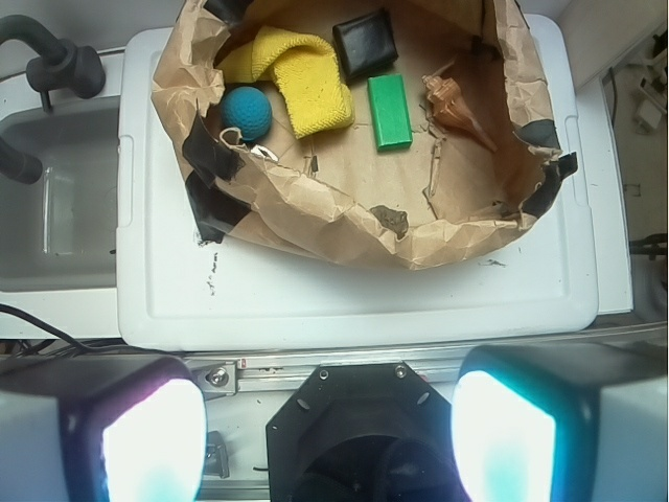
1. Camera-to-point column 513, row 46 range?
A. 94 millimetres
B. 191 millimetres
B
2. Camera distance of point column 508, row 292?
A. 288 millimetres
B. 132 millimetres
A
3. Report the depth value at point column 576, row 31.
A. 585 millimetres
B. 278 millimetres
B
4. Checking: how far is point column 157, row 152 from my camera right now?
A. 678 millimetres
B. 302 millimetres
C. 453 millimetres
B
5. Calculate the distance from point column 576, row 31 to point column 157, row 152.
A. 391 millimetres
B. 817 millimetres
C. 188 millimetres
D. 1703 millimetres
A
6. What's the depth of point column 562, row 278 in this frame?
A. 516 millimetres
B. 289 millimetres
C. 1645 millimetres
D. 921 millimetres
B
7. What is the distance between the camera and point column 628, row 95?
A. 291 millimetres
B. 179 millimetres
A
